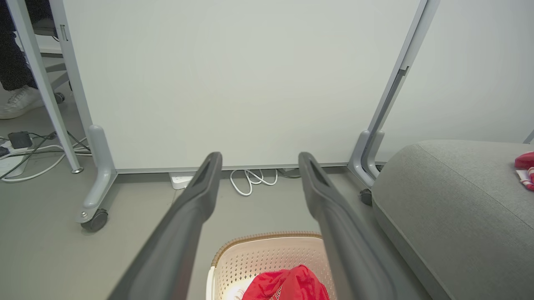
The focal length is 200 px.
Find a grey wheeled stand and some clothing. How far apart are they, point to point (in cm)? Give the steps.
Grey wheeled stand: pixel (91, 217), depth: about 53.3 cm
Clothing: pixel (286, 284), depth: about 41.8 cm
Gap across the image: about 52.3 cm
Depth gap = 53.3 - 41.8 = 11.5 cm
Distance = sqrt(gap across the image^2 + depth gap^2) = sqrt(52.3^2 + 11.5^2) = 53.5 cm
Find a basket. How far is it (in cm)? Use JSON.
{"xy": [256, 254], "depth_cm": 46.6}
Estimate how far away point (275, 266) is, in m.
0.499
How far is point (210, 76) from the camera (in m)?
0.588
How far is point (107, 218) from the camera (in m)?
0.598
